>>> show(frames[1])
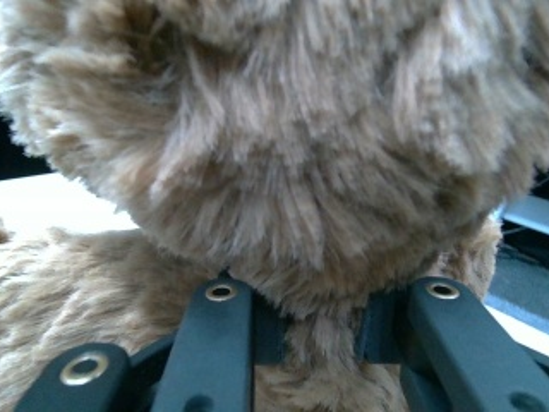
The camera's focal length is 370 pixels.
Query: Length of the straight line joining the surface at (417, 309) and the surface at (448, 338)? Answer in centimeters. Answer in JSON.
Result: {"estimate_cm": 0.9}
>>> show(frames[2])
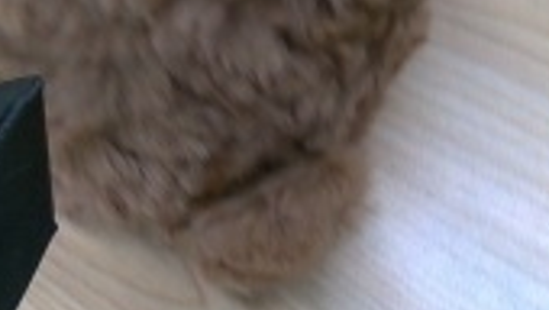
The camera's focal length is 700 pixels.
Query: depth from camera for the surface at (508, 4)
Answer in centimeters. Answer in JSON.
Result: {"estimate_cm": 22.1}
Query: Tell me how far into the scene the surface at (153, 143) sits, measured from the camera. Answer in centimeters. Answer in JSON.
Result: {"estimate_cm": 12.5}
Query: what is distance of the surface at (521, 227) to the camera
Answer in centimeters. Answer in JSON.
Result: {"estimate_cm": 18.0}
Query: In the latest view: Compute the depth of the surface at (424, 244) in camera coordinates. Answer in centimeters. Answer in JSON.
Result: {"estimate_cm": 17.7}
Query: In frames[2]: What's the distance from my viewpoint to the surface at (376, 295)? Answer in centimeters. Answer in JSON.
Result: {"estimate_cm": 16.9}
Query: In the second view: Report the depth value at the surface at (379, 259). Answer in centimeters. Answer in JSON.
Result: {"estimate_cm": 17.4}
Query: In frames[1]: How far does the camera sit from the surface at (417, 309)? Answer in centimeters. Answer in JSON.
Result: {"estimate_cm": 6.7}
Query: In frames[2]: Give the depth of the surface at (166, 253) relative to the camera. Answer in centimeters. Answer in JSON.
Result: {"estimate_cm": 17.2}
